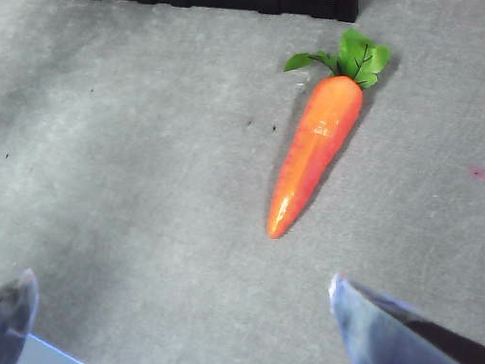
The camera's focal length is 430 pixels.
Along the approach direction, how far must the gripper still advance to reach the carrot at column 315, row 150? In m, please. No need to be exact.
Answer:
0.22
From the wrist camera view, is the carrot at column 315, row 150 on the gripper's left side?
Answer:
no
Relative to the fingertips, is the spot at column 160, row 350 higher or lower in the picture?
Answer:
lower
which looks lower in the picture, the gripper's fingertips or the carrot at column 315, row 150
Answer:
the gripper's fingertips
